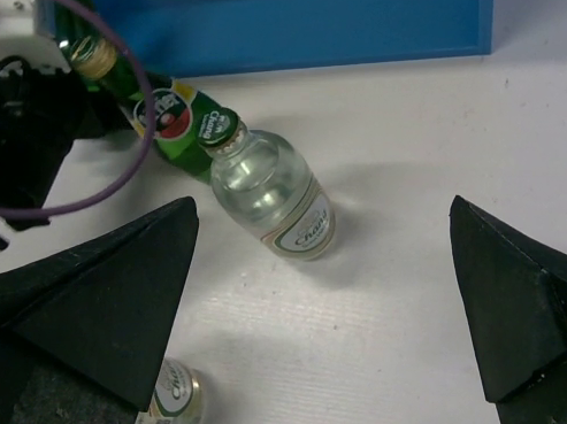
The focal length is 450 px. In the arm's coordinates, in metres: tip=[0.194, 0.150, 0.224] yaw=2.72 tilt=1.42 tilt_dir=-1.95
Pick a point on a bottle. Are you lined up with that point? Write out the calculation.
Bottle: pixel (265, 185)
Where the gripper would land if lowered vertically: (407, 328)
Offset right in the image ~ -0.068 m
Offset up in the image ~ 0.067 m
Image right, in the arm's axes = (cos(yaw), sin(yaw)) = (cos(2.72), sin(2.72)) = (-0.912, 0.409)
Image up, in the arm's axes = (-sin(yaw), cos(yaw)) = (-0.409, -0.912)
Move = offset right * image right + offset up * image up = -0.068 * (-0.912, 0.409) + 0.067 * (-0.409, -0.912) = (0.035, -0.089) m
New position = tip + move = (0.194, 0.150) + (0.035, -0.089) = (0.229, 0.061) m
Length of the move = sqrt(0.035**2 + (-0.089)**2) = 0.096 m
Lined up (within 0.02 m)? 0.096 >= 0.02, so no
